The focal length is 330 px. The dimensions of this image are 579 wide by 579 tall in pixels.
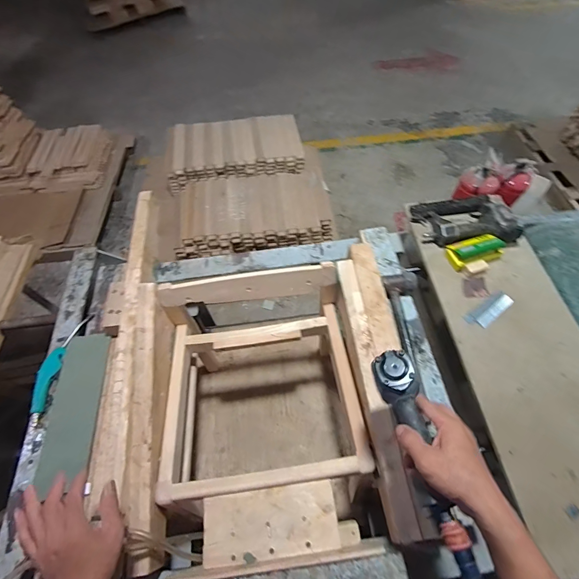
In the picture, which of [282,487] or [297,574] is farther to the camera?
[282,487]

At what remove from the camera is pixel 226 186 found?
69.16 inches

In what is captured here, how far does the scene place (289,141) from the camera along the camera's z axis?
1.91 metres

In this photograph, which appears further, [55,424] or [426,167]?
[426,167]

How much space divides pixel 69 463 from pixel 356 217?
5.848ft

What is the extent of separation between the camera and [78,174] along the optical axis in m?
2.04

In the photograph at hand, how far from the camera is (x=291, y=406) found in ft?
3.76

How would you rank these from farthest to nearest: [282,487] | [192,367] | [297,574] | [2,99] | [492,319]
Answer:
[2,99], [192,367], [492,319], [282,487], [297,574]

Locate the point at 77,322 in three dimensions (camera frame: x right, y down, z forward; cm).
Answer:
(-52.2, 8.1, 81.4)

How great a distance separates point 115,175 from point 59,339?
67.22 inches

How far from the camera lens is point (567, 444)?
2.012 ft

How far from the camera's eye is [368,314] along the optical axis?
29.02 inches

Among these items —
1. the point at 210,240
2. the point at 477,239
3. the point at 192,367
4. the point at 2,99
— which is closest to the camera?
the point at 477,239

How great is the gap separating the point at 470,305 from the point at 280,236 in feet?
3.26

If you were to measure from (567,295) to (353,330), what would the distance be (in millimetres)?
696

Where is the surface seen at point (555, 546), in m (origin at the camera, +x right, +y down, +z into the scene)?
(0.432, 0.416, 0.530)

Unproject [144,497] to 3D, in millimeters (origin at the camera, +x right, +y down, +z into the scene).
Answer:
(-271, 389, 614)

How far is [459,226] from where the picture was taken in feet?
2.72

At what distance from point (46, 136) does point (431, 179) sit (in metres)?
2.53

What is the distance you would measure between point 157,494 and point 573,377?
85.8 centimetres

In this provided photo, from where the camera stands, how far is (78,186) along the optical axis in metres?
2.09

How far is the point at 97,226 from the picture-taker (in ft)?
6.39

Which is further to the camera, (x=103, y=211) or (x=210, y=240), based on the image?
(x=103, y=211)
